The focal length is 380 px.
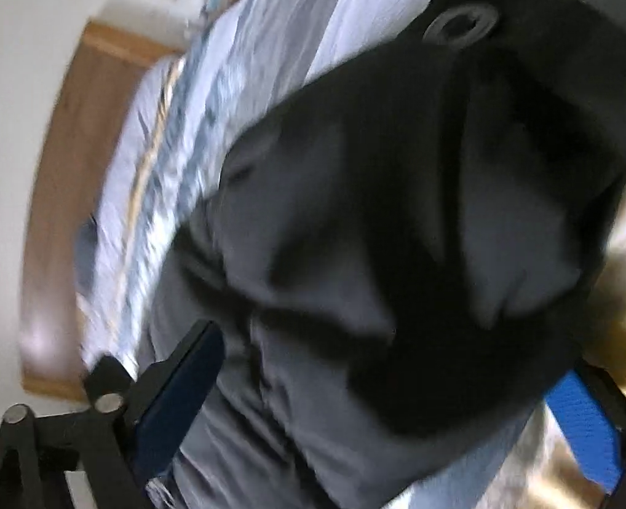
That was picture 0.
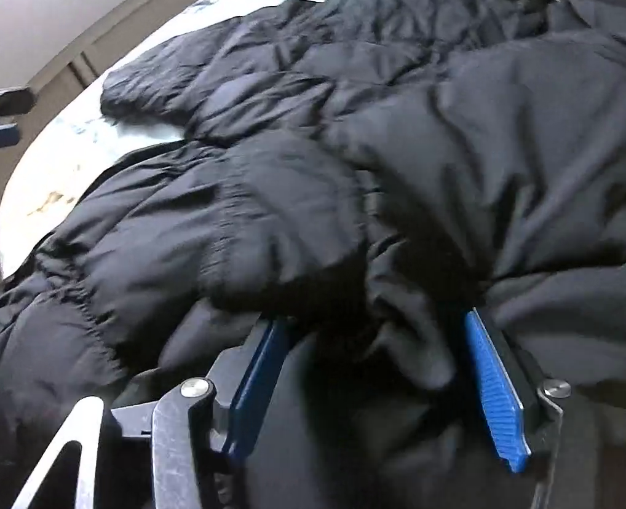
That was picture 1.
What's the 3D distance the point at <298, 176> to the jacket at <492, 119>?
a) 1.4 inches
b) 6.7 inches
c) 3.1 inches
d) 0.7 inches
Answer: c
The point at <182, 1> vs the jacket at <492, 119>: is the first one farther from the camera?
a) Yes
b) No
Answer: a
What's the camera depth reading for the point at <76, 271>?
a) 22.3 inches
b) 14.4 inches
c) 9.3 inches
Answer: c
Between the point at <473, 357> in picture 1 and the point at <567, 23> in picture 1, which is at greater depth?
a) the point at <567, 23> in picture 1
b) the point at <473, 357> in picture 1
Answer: a
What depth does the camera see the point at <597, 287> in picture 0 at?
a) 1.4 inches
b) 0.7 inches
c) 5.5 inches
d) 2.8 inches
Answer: d
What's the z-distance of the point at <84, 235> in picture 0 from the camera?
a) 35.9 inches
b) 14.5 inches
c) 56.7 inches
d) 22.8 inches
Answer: c
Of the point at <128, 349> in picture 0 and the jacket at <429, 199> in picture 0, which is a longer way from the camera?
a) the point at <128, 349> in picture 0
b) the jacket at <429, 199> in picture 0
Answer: a
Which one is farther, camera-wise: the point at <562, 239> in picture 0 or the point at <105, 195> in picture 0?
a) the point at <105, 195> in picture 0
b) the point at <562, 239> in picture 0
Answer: a
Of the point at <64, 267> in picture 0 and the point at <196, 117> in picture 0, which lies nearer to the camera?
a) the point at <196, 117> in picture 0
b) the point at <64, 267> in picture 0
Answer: a
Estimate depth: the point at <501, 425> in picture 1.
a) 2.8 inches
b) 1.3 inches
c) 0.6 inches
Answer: a
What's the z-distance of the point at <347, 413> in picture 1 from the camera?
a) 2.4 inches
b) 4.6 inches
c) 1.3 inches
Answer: b
